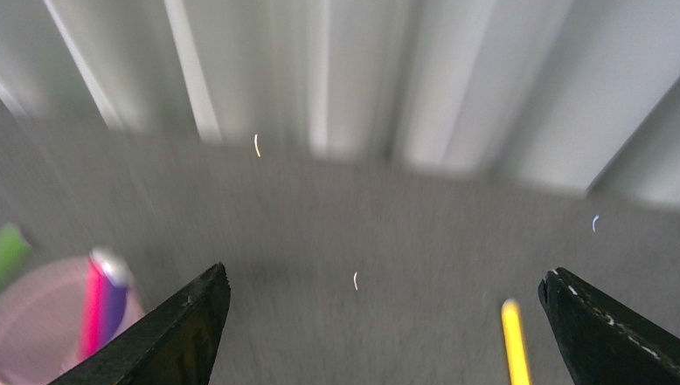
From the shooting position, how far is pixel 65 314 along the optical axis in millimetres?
294

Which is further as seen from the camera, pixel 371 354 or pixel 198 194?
pixel 198 194

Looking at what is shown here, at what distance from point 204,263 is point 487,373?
0.307m

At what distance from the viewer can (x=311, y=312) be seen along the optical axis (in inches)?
15.47

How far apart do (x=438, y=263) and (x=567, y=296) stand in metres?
0.360

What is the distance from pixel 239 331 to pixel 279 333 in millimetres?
39

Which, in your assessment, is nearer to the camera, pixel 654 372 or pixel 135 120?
pixel 654 372

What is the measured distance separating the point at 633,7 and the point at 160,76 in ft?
1.930

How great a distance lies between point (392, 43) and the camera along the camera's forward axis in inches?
17.96

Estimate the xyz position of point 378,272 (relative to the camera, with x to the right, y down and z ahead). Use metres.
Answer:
(0.042, 0.089, 0.427)

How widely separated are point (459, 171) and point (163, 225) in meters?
0.388

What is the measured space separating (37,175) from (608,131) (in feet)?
2.375

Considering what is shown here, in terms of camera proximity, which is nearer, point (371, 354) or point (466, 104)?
point (371, 354)

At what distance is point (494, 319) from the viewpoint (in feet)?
1.296

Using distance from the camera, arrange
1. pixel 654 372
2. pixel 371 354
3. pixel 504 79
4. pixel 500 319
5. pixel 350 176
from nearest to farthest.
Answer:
pixel 654 372
pixel 371 354
pixel 500 319
pixel 504 79
pixel 350 176

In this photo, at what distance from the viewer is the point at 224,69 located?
508 mm

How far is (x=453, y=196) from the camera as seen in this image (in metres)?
0.509

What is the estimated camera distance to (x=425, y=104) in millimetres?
514

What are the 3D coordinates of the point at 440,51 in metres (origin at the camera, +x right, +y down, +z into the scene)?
(0.121, -0.169, 0.466)

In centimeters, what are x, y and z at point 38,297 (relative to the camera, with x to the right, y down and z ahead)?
(-21.5, 7.5, 27.7)

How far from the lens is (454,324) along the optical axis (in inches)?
15.35

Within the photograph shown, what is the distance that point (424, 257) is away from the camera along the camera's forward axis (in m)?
0.443

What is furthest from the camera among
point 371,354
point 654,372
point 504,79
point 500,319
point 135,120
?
point 135,120
